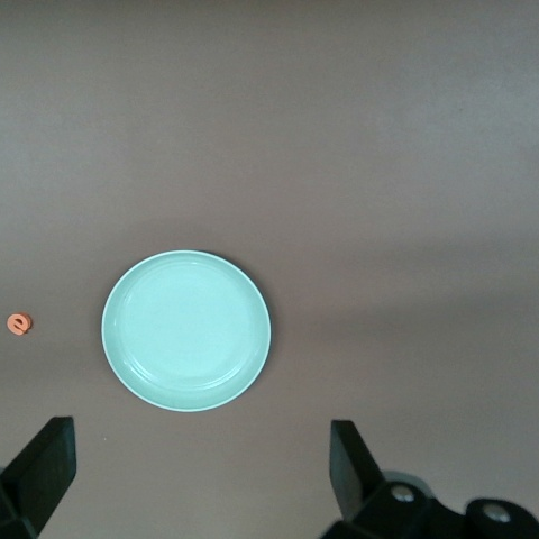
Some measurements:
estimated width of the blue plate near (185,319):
20 cm
